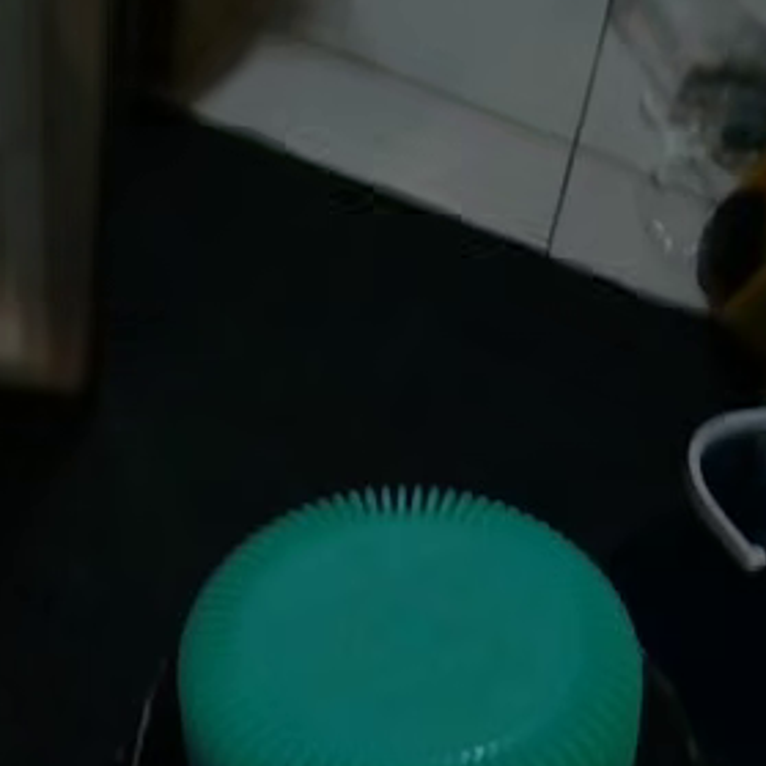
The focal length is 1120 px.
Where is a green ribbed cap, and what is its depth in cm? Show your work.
Location: (410, 665)
Edges: (185, 733), (638, 733)
Size in pixels = 638 - 185 = 453 px
Real size ≈ 2.8 cm
Depth = focal length × real size / size in pixels = 1120 × 2.8 / 453 = 6.9 cm
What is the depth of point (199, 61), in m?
0.90
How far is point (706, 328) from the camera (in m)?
0.91
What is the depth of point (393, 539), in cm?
7.6
